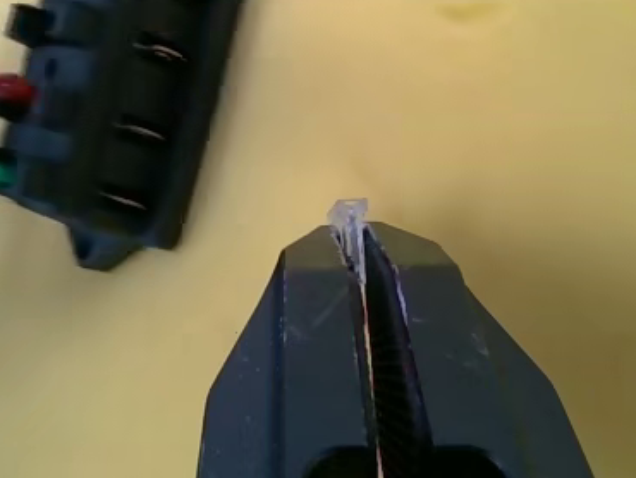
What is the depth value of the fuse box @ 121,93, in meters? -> Around 0.140 meters.
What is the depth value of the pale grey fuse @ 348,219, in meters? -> Around 0.106 meters.
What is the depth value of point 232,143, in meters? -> Around 0.144 meters.
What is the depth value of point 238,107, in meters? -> Around 0.145 meters.
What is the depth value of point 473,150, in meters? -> Around 0.105 meters.
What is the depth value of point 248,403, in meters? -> Around 0.064 meters.
